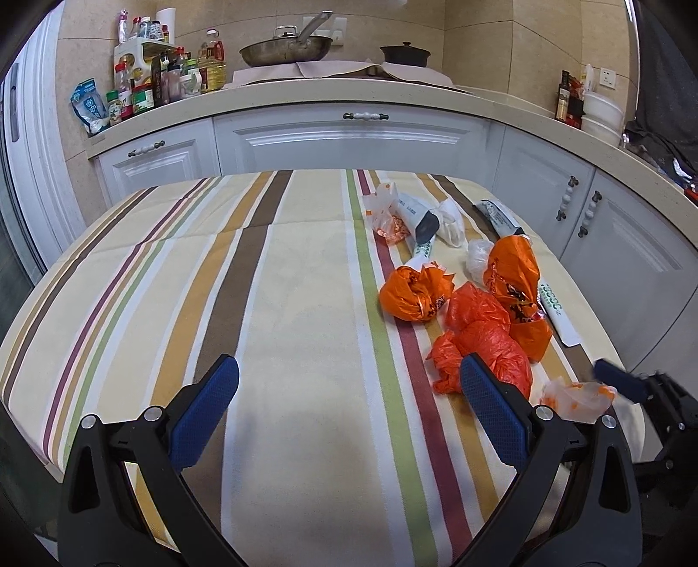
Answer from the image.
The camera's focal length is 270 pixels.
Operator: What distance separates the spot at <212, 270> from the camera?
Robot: 237 mm
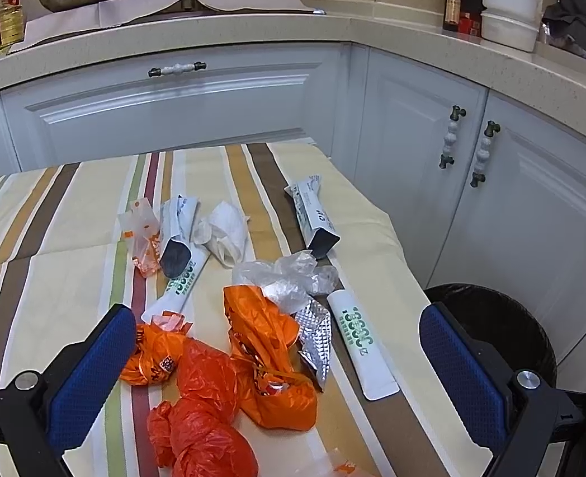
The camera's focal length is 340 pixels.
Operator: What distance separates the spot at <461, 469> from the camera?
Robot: 156 mm
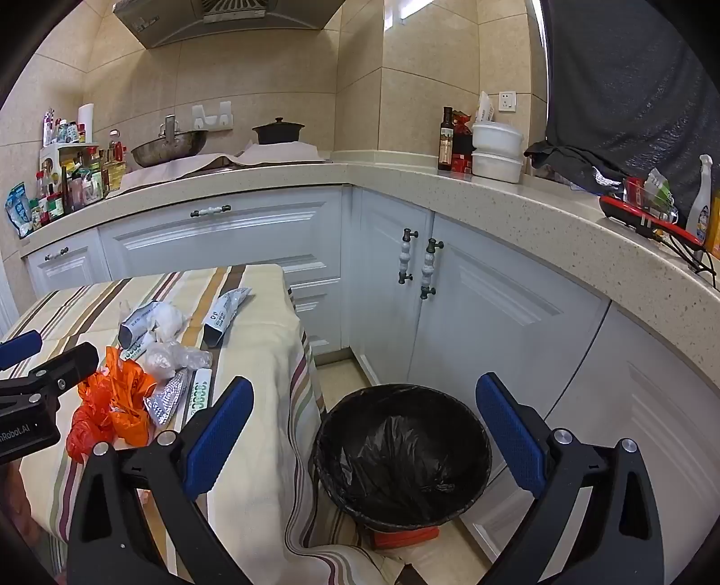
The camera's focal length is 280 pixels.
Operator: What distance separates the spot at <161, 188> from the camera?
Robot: 541 mm
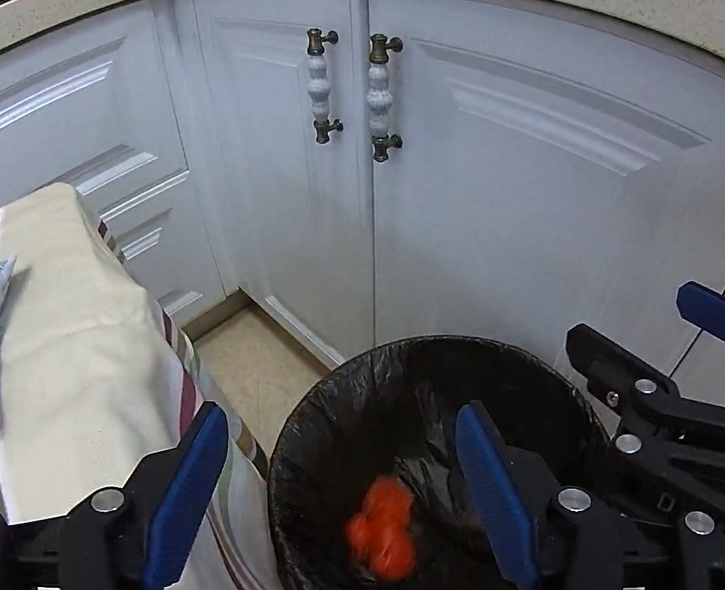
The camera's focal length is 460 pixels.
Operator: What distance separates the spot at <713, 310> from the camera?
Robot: 159 mm
